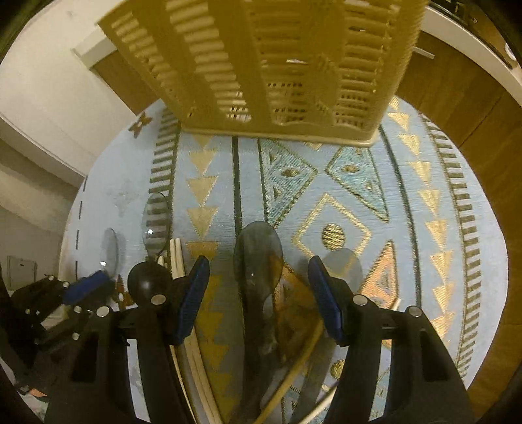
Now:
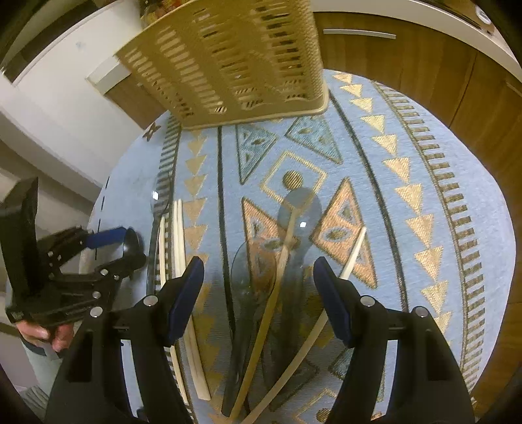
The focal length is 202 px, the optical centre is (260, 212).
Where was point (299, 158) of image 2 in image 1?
[341, 208]
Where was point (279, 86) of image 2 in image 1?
[332, 106]
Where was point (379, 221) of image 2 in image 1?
[412, 292]
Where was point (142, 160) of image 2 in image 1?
[127, 164]
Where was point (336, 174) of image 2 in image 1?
[381, 235]
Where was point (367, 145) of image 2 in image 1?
[414, 200]
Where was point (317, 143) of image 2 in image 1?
[363, 190]
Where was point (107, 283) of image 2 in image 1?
moved
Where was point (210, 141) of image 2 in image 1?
[222, 157]
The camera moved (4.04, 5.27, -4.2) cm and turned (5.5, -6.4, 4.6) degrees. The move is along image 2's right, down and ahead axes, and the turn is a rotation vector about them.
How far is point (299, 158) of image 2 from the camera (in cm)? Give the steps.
Same point in image 1: (341, 208)
Lens distortion: small
With the camera's turn undone = (341, 208) rotated by (-5.5, 6.4, -4.6) degrees = (369, 220)
Shift in x = 369 - 299 = 70 px
Pixels from centre = 369 - 260 = 109 px
Depth = (focal length × move right - pixels from centre × move ahead) / shift = (202 × 4.04 - 109 × (-4.2)) / 70 = (816.08 - (-457.8)) / 70 = 1273.88 / 70 = 18.2 cm
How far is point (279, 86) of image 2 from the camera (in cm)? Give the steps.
Same point in image 1: (332, 106)
Lens distortion: too large to triangulate
Depth ≈ 16.0 cm
